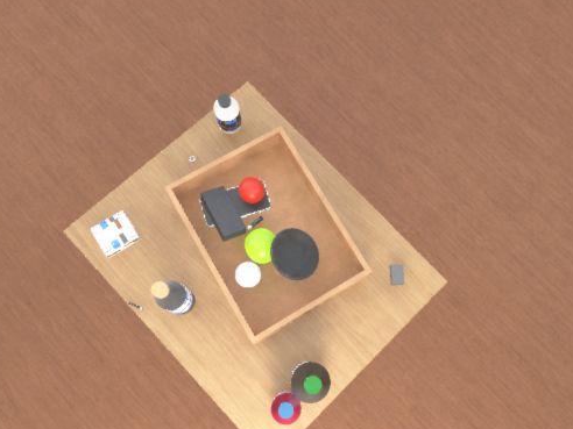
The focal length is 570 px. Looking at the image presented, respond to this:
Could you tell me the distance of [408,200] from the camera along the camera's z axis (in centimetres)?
200.8

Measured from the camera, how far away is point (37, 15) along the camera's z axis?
2.190 metres

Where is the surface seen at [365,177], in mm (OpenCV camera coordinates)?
(280, -132, 2030)

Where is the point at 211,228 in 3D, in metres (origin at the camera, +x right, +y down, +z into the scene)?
(-0.174, 0.033, 1.362)

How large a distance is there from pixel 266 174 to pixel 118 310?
83.4cm

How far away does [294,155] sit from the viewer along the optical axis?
4.360 ft

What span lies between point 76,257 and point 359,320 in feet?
3.565

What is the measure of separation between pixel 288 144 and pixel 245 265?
29.5 cm

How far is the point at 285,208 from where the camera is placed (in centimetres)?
137.2

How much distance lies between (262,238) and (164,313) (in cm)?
27.9

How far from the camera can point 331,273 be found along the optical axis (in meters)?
1.333

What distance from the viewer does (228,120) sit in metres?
1.344

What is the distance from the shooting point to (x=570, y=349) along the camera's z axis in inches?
73.84

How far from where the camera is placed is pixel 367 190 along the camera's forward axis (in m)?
2.018

